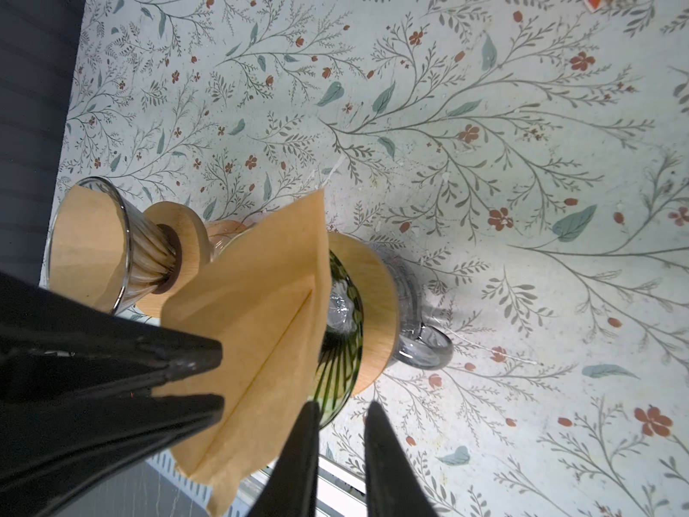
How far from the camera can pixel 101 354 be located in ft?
0.254

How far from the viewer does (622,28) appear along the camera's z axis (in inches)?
8.45

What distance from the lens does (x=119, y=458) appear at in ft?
0.264

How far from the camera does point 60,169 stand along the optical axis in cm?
52.8

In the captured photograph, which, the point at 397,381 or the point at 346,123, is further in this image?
the point at 346,123

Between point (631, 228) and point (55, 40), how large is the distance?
34.19 inches

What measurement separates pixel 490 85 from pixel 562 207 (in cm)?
11.4

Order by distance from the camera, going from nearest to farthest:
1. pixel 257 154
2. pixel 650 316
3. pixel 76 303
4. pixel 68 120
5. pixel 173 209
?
pixel 76 303 < pixel 650 316 < pixel 173 209 < pixel 257 154 < pixel 68 120

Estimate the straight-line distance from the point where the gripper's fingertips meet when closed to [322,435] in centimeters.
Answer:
24.1

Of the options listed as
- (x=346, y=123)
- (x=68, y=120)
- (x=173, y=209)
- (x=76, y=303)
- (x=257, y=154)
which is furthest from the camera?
(x=68, y=120)

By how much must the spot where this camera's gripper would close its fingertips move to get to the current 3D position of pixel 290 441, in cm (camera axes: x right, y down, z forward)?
(-1.2, -0.4, -2.0)

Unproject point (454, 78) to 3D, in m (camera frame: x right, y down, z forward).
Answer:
(0.100, -0.153, 0.261)

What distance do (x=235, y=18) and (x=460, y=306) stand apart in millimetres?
426

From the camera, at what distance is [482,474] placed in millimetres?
244

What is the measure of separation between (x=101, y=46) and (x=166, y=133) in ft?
0.817

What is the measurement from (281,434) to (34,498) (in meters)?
0.071

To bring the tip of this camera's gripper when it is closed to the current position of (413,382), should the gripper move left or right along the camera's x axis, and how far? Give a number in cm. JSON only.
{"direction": "right", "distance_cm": 6.4}

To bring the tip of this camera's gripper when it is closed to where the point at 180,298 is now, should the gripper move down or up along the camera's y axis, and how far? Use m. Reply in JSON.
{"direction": "up", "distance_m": 0.033}

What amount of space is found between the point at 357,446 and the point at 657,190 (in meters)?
0.312

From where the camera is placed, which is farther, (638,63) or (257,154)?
(257,154)

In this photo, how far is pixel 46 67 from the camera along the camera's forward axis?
1.682 ft

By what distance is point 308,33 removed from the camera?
325mm

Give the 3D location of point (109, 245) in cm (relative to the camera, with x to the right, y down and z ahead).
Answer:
(-16.3, -0.8, 20.0)

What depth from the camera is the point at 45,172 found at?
542 millimetres

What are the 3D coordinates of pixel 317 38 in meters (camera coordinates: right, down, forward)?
(-0.030, -0.232, 0.320)

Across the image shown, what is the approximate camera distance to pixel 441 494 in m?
0.256

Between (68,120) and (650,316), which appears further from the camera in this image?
(68,120)
